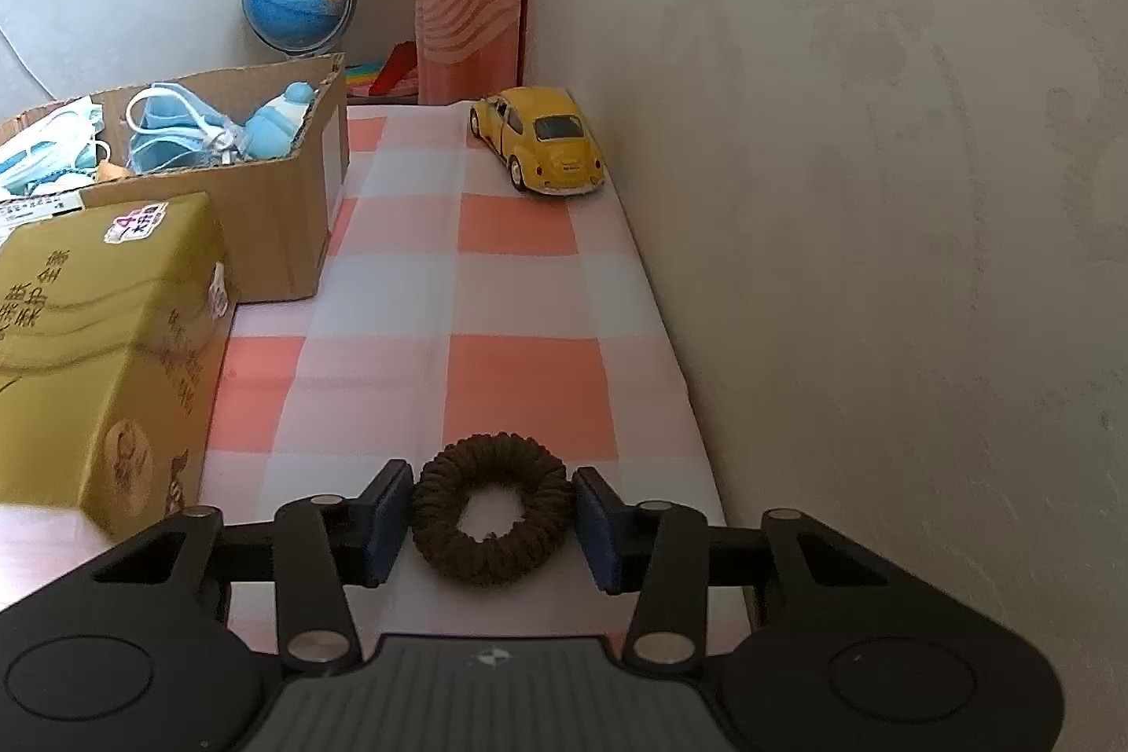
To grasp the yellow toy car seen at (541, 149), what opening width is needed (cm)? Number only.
5.0
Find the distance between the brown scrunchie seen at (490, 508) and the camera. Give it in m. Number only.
0.155
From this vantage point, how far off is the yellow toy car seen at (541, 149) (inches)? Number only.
11.4
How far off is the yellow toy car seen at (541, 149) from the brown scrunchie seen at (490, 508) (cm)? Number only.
19.9
